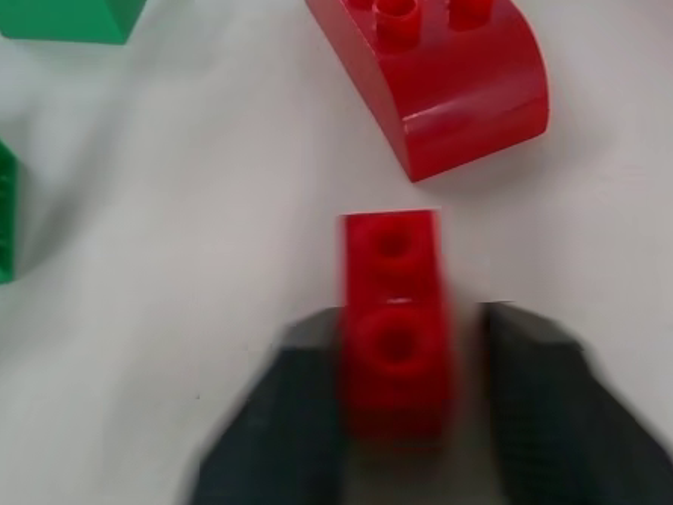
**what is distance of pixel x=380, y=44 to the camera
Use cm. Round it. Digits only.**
11

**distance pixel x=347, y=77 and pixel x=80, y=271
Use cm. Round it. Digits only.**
7

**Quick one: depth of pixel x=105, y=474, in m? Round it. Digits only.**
0.10

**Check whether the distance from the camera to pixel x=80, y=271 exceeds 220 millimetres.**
No

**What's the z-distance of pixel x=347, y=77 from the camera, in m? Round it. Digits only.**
0.14

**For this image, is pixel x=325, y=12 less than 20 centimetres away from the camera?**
Yes

